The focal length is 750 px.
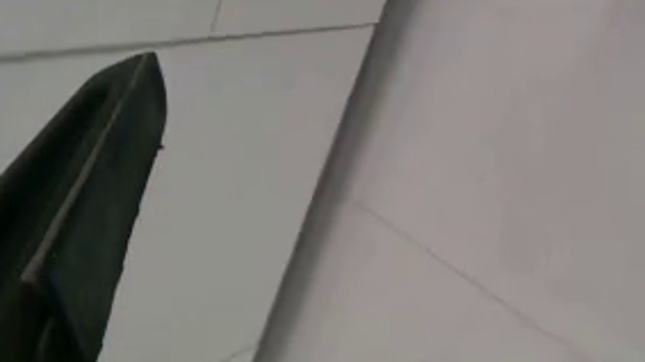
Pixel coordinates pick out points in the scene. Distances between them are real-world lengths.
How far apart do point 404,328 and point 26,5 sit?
1.969ft

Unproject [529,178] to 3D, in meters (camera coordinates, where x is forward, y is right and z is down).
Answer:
(0.731, 0.207, -0.002)

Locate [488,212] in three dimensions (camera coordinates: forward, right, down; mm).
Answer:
(766, 173, 33)

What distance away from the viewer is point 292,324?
31.40 inches

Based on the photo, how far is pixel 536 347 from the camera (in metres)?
0.760

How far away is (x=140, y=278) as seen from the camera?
550 millimetres

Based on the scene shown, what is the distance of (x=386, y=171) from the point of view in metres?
0.829

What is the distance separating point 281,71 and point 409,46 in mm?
173

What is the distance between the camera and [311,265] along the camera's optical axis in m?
0.759

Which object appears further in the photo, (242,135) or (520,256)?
(520,256)

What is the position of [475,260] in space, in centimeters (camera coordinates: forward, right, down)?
(78.6, 16.2, 8.3)

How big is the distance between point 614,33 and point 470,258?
27.6 cm

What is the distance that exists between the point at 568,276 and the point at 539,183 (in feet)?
0.314

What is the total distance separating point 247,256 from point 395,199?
23.8 cm

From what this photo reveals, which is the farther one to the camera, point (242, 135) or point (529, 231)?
point (529, 231)

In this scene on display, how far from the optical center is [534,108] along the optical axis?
715 millimetres

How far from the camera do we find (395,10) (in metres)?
0.628

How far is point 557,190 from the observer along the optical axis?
0.717 metres

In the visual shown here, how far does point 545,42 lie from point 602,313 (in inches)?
10.50

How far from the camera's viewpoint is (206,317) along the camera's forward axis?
25.43 inches
